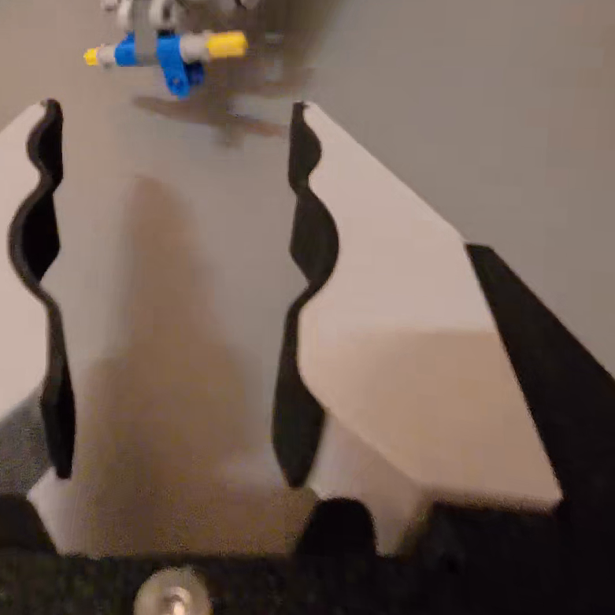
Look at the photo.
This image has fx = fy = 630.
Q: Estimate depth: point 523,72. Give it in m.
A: Point 523,72 sits about 0.215 meters away.
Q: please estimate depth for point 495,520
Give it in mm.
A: Its depth is about 71 millimeters.
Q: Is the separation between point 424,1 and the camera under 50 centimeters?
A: Yes
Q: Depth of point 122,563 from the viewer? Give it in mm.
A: I'd estimate 57 millimeters.
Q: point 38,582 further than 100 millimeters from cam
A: No
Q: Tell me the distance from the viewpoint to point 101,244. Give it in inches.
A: Somewhere near 7.0 inches.
